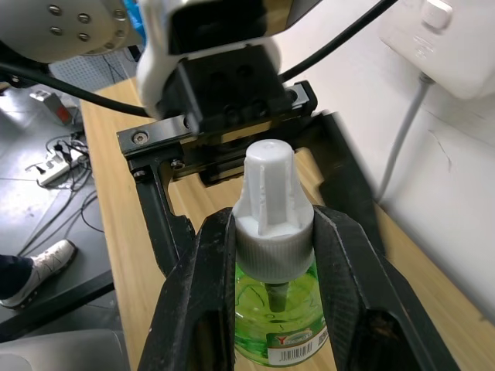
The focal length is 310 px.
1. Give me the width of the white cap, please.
0.024 m
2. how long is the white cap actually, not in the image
0.043 m
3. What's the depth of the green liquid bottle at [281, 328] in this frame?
0.105 m
